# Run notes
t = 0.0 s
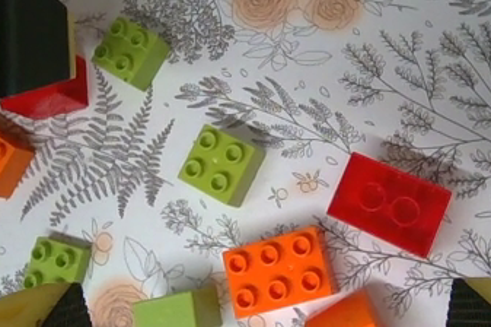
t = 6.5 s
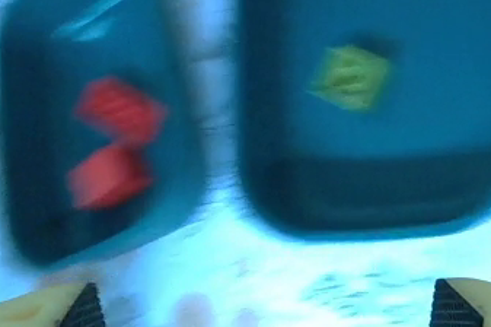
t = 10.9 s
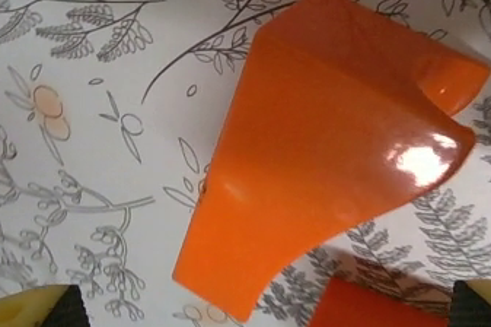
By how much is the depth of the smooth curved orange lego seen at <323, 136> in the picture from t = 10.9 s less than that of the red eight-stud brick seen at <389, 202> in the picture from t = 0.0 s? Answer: 0.163 m
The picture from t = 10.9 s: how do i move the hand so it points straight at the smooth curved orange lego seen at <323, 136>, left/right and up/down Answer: 0.009 m to the right, 0.025 m up
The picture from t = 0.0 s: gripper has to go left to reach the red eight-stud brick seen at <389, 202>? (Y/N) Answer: N
